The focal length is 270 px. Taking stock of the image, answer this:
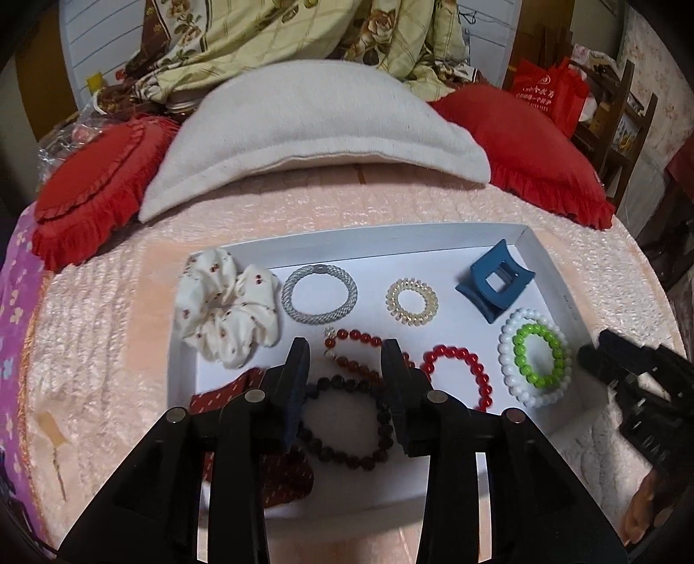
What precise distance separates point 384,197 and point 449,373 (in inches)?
7.75

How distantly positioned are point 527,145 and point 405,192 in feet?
0.800

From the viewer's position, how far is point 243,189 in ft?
0.930

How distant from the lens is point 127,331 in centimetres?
18.4

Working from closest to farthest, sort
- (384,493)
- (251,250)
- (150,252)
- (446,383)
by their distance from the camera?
(384,493), (446,383), (251,250), (150,252)

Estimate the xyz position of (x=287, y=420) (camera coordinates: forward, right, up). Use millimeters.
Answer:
(75, -17, -43)

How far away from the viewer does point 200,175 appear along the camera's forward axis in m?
0.242

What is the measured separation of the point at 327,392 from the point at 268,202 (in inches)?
7.97

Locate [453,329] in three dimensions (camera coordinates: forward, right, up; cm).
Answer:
(20.0, 8.8, -3.6)

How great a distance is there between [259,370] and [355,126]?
241 millimetres

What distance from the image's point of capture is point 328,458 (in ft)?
0.473

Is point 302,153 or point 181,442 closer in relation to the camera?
point 181,442

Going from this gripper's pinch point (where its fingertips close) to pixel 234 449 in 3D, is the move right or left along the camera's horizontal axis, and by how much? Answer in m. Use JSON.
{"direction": "left", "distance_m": 0.028}

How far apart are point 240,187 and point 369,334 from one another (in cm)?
22.7

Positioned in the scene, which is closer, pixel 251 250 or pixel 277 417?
pixel 277 417

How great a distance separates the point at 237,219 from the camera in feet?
0.839

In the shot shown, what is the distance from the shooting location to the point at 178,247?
0.232m

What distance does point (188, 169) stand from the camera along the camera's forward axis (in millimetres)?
238

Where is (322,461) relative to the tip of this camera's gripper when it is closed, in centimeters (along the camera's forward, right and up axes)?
(1.4, -1.3, -7.9)

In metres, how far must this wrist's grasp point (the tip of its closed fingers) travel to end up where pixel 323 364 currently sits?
0.056

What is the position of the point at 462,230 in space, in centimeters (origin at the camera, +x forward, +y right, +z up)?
(23.1, 11.2, 5.1)

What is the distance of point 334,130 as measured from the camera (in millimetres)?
239

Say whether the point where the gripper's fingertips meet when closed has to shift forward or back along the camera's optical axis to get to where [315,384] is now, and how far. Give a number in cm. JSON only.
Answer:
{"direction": "forward", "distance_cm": 4.2}

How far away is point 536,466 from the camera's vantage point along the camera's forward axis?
0.046 metres

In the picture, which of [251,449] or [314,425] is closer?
[251,449]

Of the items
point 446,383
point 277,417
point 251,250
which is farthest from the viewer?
point 251,250

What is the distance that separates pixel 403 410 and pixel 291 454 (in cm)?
9.2
